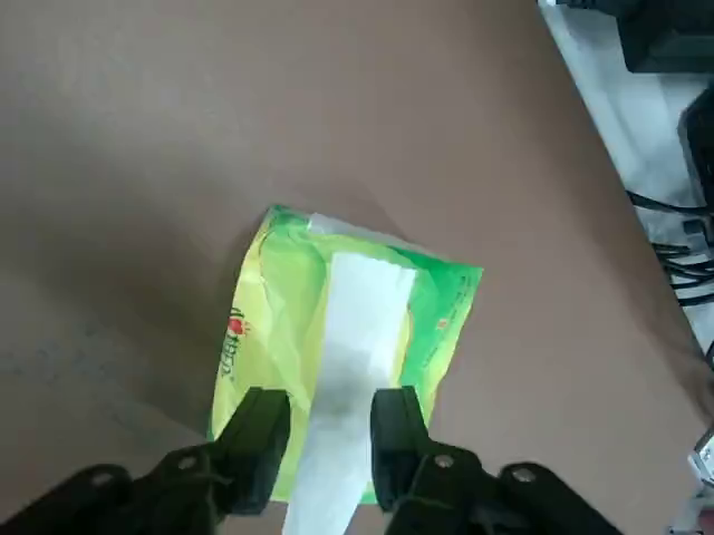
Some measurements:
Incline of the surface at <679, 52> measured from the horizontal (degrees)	67
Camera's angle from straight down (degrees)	24
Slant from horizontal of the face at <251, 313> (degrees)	37
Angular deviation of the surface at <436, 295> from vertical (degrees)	80
